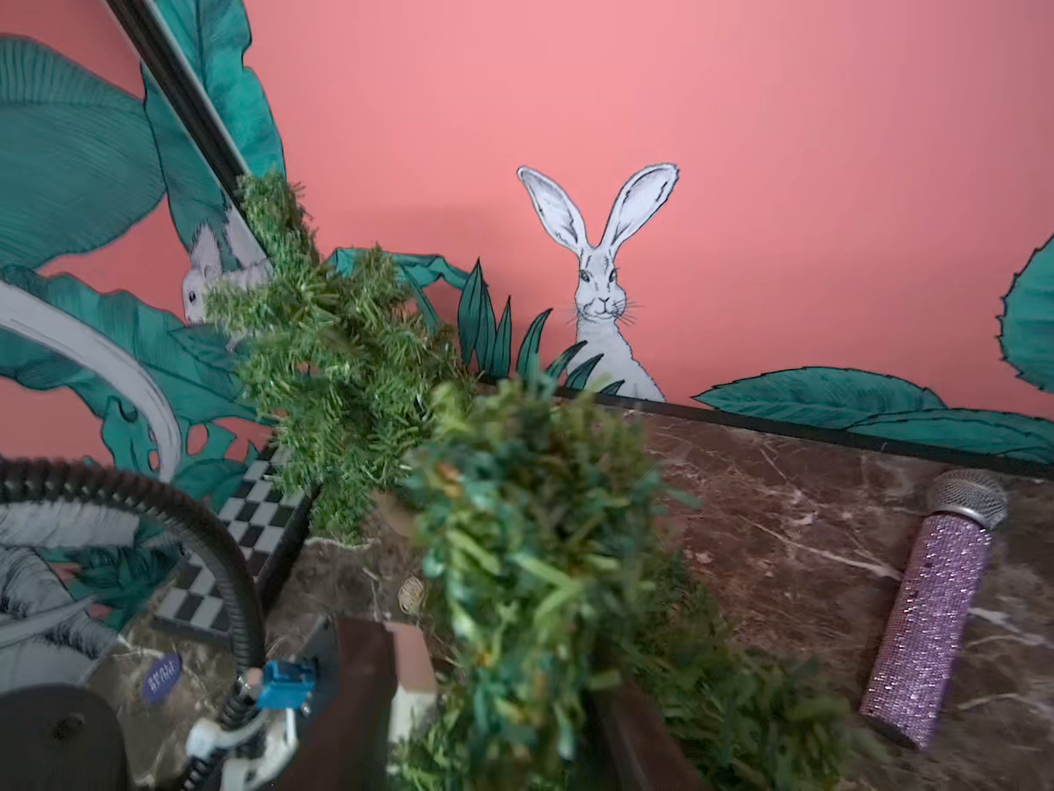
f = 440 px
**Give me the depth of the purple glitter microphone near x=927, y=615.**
348 mm.

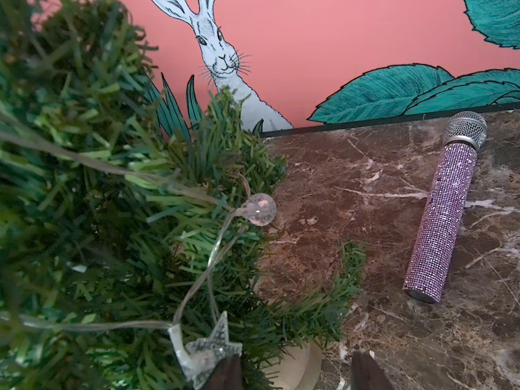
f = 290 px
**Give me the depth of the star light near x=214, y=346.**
120 mm.

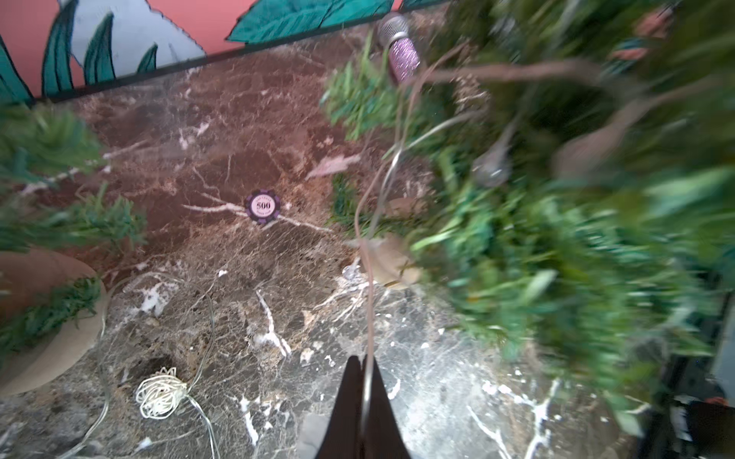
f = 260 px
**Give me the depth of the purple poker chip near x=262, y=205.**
308 mm.

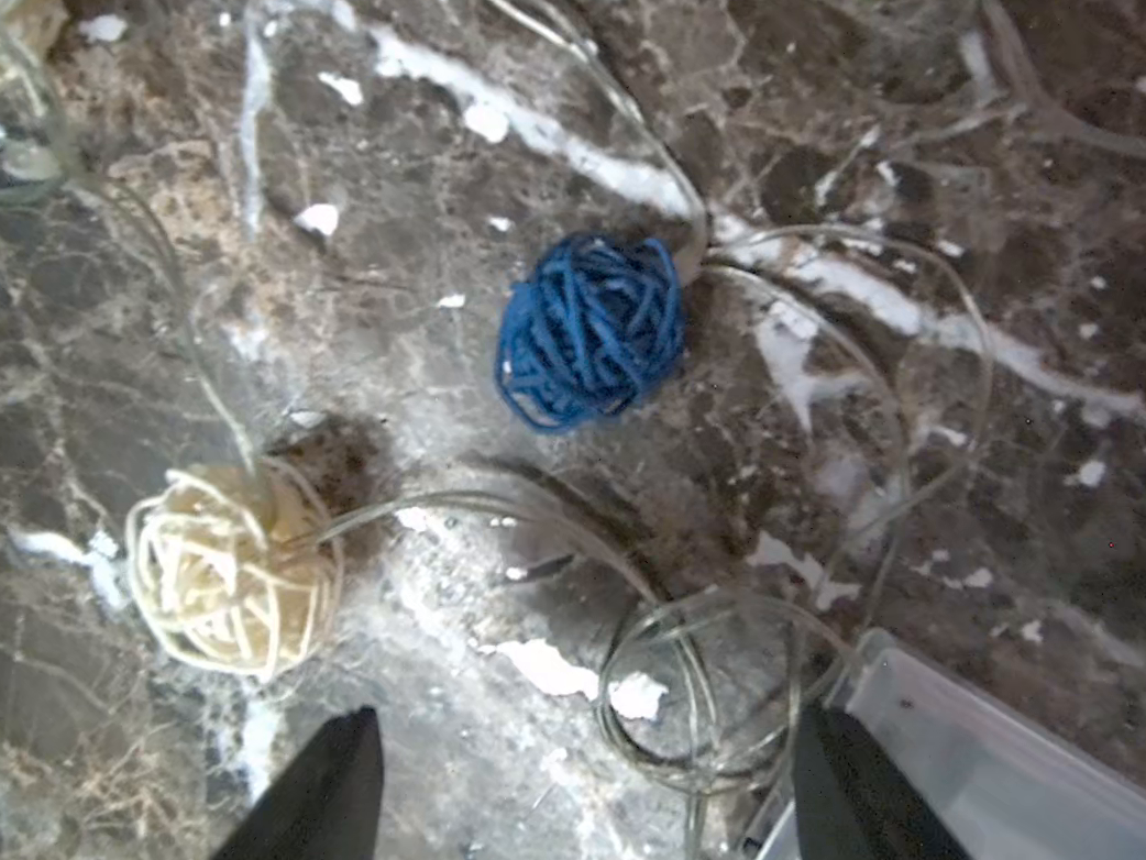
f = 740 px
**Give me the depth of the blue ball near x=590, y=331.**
110 mm.

